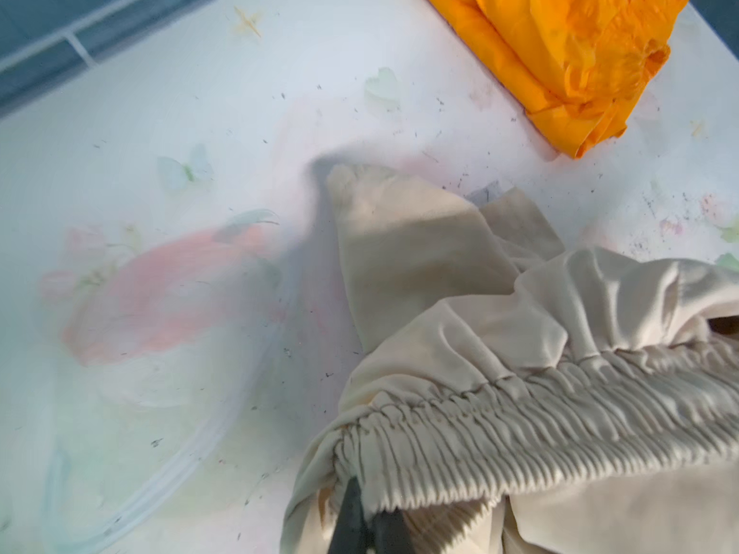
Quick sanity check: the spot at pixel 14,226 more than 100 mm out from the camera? Yep.
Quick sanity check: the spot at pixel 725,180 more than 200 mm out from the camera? Yep.
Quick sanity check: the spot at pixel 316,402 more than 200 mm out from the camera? Yep.
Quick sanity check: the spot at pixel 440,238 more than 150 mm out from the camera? Yep.
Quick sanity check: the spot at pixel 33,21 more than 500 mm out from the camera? Nope.
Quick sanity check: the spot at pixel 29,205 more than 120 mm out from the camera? Yep.
